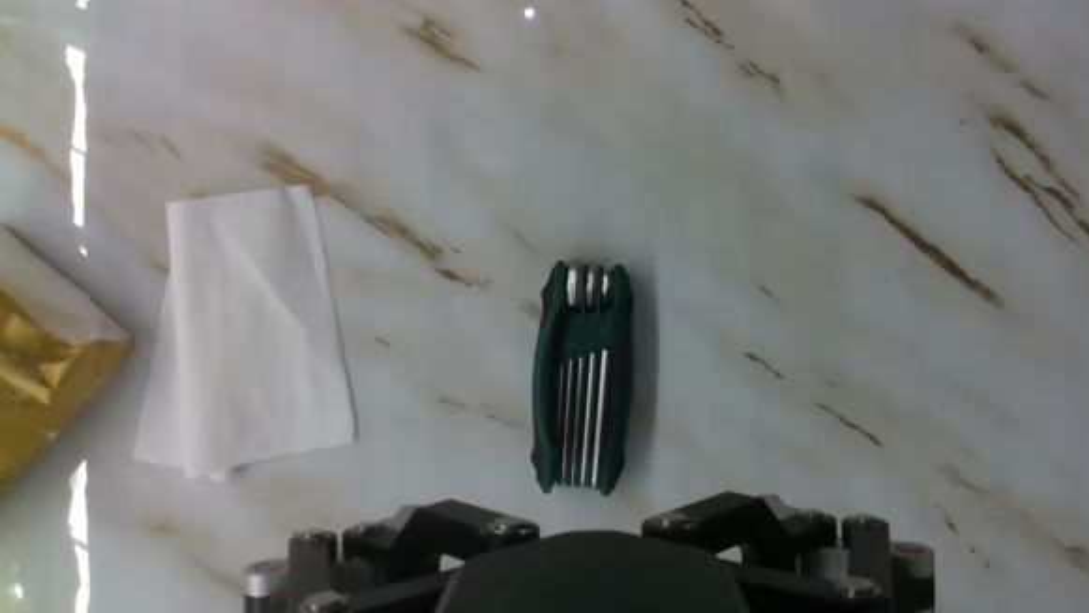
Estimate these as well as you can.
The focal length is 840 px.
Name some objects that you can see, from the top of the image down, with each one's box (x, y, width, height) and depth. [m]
white paper napkin: [133, 186, 221, 292], 0.416 m
gold foil package: [0, 227, 129, 270], 0.382 m
green folding hex key set: [532, 262, 102, 233], 0.407 m

